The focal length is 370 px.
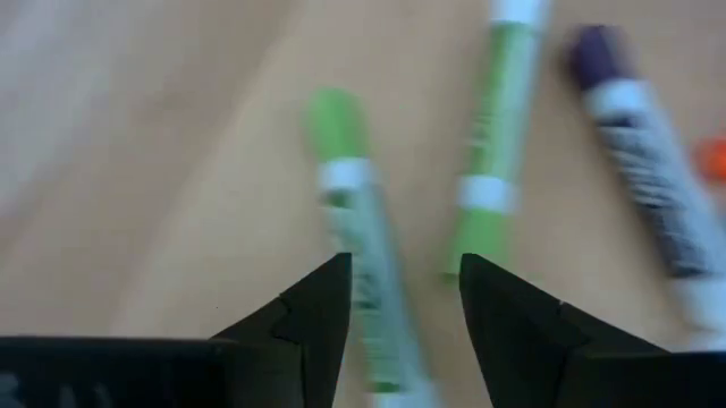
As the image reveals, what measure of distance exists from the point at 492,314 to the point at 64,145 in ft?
0.507

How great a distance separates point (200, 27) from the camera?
148mm

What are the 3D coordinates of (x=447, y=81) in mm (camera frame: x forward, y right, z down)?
(151, 33, -52)

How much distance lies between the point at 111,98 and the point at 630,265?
0.206 metres

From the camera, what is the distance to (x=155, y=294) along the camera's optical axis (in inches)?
4.81

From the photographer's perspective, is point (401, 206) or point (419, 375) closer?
point (419, 375)

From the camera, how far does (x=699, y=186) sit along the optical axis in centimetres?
14.8

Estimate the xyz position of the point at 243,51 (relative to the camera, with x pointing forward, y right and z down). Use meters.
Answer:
(0.147, -0.049, -0.063)

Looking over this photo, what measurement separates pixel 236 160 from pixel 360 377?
0.088m

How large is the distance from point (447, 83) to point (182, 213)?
0.373 ft

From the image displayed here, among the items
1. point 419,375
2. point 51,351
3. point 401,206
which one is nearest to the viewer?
point 51,351

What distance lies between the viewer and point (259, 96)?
14.3cm

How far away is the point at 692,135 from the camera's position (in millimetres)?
153

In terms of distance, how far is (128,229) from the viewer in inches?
4.99

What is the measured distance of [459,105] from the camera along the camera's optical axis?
148mm

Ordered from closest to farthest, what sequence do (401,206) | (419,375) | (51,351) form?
(51,351) → (419,375) → (401,206)

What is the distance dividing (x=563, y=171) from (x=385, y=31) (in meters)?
0.093

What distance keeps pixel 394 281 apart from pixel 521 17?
0.370 ft

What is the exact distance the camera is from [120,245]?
0.125m

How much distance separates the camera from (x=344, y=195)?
0.123 metres

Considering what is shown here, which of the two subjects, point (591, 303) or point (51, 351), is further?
point (591, 303)

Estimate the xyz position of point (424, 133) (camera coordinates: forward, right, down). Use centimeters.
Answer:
(14.4, 2.3, -2.9)

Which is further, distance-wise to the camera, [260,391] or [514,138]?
[514,138]
